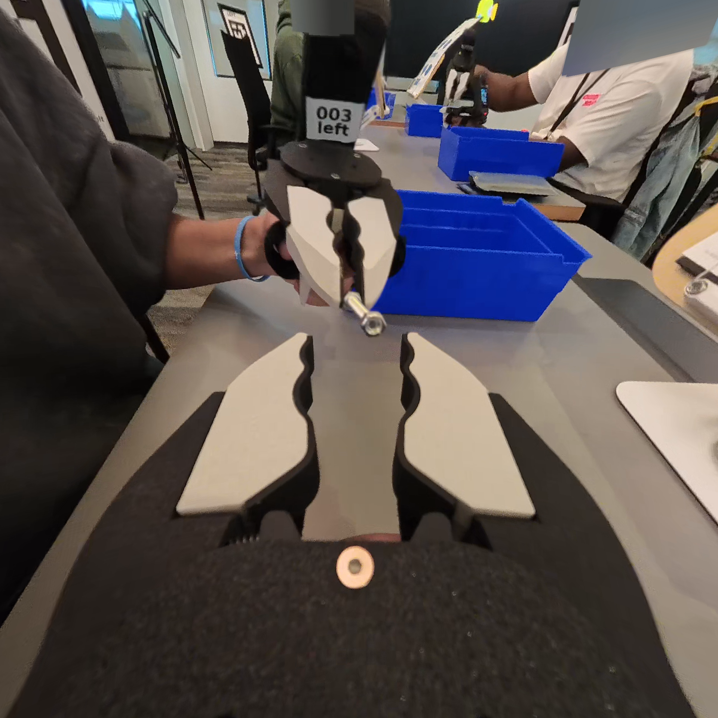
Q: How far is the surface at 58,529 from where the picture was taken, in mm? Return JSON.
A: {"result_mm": 222}
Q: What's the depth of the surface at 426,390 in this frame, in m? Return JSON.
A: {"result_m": 0.094}
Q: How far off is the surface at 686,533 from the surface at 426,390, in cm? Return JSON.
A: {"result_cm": 29.2}
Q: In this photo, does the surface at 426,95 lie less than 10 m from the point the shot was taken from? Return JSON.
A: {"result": true}
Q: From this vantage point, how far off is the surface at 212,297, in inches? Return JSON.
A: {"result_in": 16.4}
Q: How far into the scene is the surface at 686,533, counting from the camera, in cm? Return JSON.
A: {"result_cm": 22.9}
